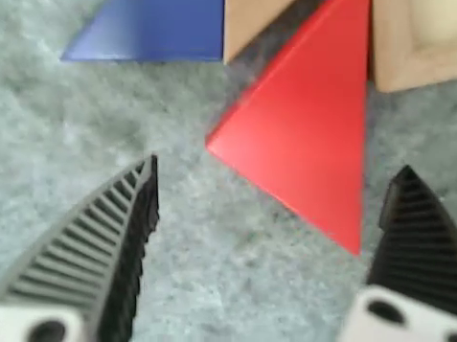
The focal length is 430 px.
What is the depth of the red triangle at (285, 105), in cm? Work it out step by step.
Physical size ~ 3.4 cm
Endpoints: (236, 104), (364, 109)
Apparent size = sqrt((364 - 236)**2 + (109 - 104)**2) = 128 px
Depth = focal length * physical size / apparent size = 430 * 3.4 / 128 = 11.4 cm
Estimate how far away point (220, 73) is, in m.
0.12
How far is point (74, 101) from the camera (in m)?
0.13
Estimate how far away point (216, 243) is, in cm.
15.0
